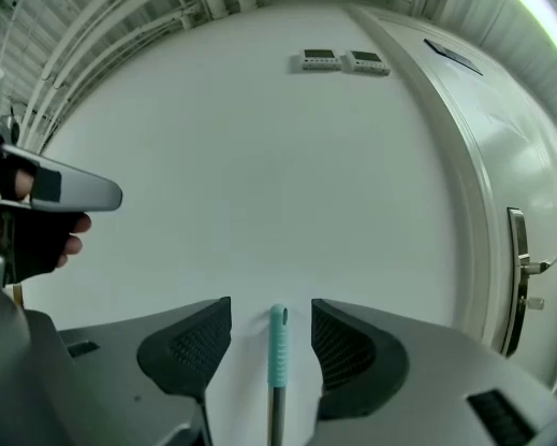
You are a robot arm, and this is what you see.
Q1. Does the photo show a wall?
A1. yep

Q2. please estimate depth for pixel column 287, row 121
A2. The distance between the lens and pixel column 287, row 121 is 23.9 cm.

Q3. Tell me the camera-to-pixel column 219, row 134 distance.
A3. The estimated depth of pixel column 219, row 134 from the camera is 24.9 cm.

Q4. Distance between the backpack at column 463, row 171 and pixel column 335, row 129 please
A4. I can't answer that: there isn't a backpack in the photo.

